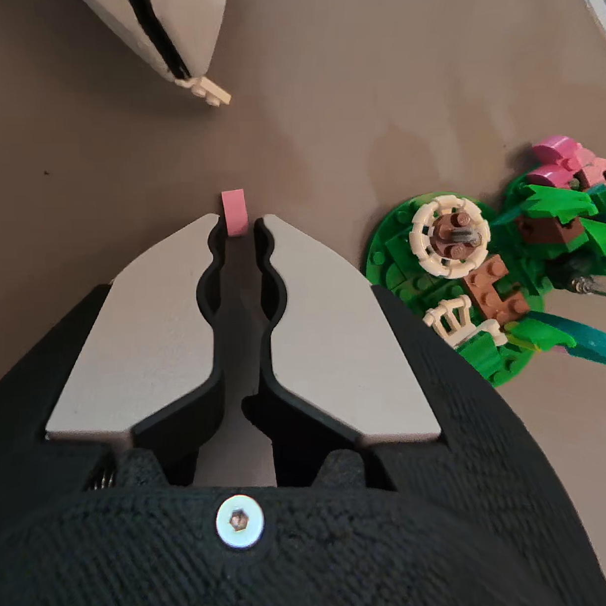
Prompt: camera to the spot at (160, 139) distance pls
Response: 5.2 inches.

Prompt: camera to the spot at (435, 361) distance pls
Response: 3.3 inches.

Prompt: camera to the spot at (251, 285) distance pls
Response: 5.9 inches.

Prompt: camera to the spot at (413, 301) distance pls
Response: 6.2 inches.

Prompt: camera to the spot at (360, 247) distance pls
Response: 6.2 inches.

